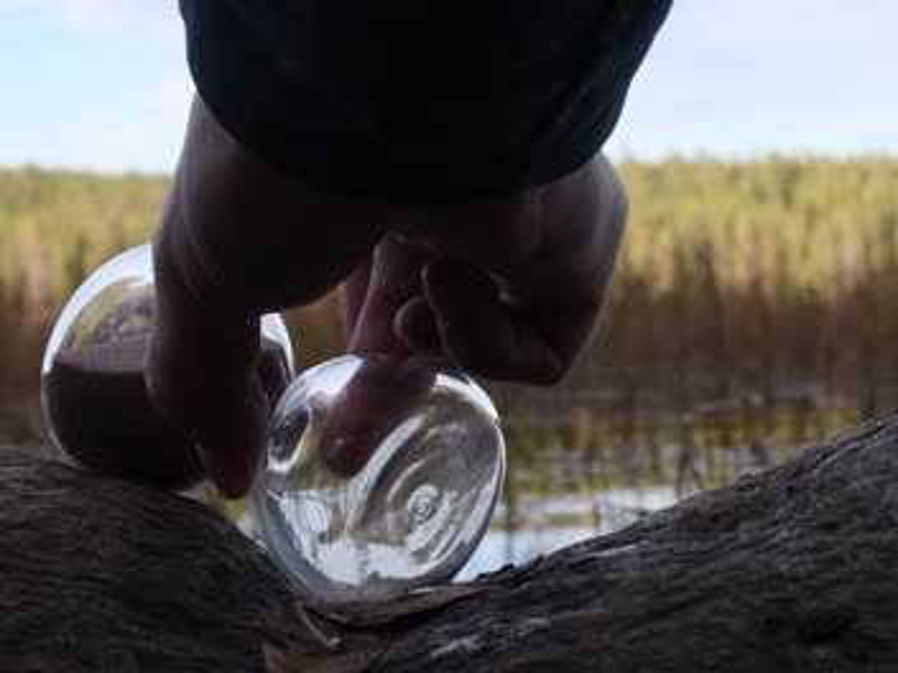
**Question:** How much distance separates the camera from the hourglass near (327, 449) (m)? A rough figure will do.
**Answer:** 0.70 meters.

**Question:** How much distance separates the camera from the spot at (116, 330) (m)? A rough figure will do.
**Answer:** 0.77 meters.

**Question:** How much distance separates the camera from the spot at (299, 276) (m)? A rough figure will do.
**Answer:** 0.58 meters.

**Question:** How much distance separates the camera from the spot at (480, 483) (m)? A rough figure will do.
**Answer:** 0.74 meters.

